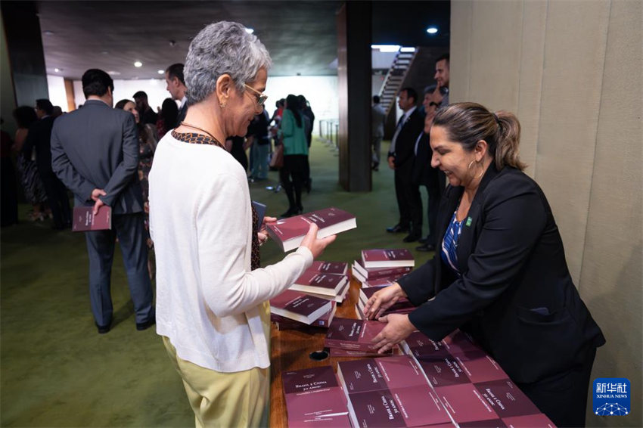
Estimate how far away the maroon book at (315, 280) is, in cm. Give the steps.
Edges: (290, 288), (347, 278)
True size: about 23.1 cm
Size in the image = sqrt((347 - 290)^2 + (288 - 278)^2) = 58 px
Focal length: about 450 px
Depth = focal length * true size / size in the image = 450 * 23.1 / 58 = 179.2 cm
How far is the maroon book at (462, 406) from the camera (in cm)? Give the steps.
Edges: (434, 388), (498, 418)
True size: about 16.9 cm
Size in the image = sqrt((498 - 434)^2 + (418 - 388)^2) = 71 px
Depth = focal length * true size / size in the image = 450 * 16.9 / 71 = 107.1 cm
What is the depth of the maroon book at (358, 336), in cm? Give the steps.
Edges: (329, 325), (382, 329)
True size: about 17.3 cm
Size in the image = sqrt((382 - 329)^2 + (329 - 325)^2) = 53 px
Depth = focal length * true size / size in the image = 450 * 17.3 / 53 = 146.9 cm
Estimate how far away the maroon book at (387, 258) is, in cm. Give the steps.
Edges: (361, 258), (413, 257)
True size: about 23.0 cm
Size in the image = sqrt((413 - 361)^2 + (258 - 257)^2) = 52 px
Depth = focal length * true size / size in the image = 450 * 23.0 / 52 = 199.0 cm
